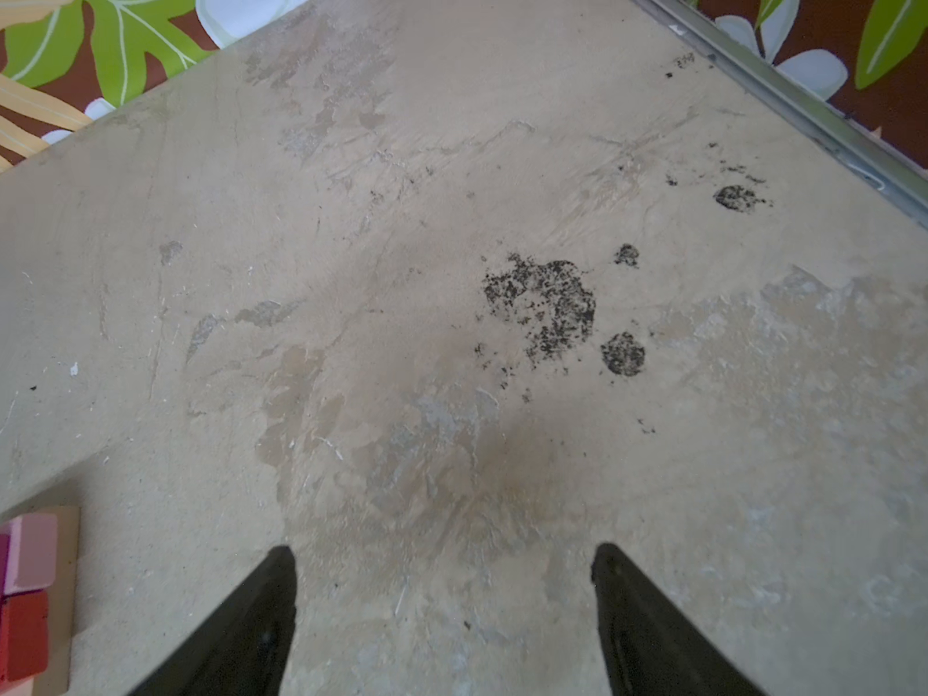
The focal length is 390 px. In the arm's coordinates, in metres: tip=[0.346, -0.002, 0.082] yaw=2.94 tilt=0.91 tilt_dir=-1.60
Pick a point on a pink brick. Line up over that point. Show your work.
Pink brick: pixel (31, 564)
Spot straight below the gripper: (476, 555)
Offset right in the image ≈ -0.190 m
Offset up in the image ≈ -0.003 m
Image right, in the arm's axes = (cos(yaw), sin(yaw)) = (cos(2.94), sin(2.94)) = (-0.980, 0.200)
Image up, in the arm's axes = (-sin(yaw), cos(yaw)) = (-0.200, -0.980)
Move = offset right × image right + offset up × image up = -0.190 × (-0.980, 0.200) + (-0.003) × (-0.200, -0.980) = (0.187, -0.035) m
Goal = tip + move = (0.346, -0.002) + (0.187, -0.035) = (0.533, -0.037) m
Distance to move = √(0.187² + (-0.035)²) = 0.190 m
Lined up before moving (within 0.02 m)? 0.190 ≥ 0.02, so no
